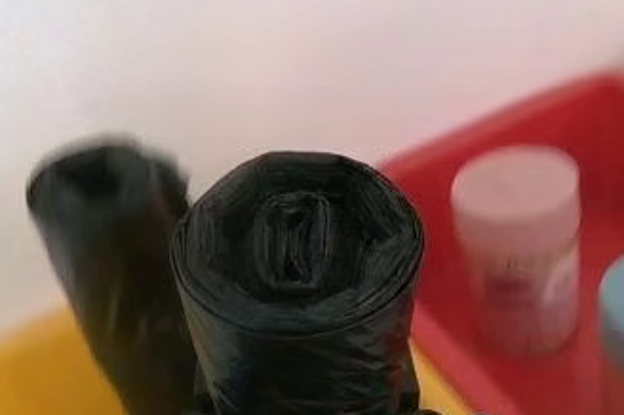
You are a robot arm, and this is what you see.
What's the grasp width for the pink-lidded jar at (518, 193), in cm?
Answer: Maybe 4.7 cm.
From the image, estimate how long the pink-lidded jar at (518, 193) really is. Give it in cm.
Answer: That's around 9.2 cm.
From the camera, how far is the pink-lidded jar at (518, 193), in cm?
Answer: Depth: 30.5 cm.
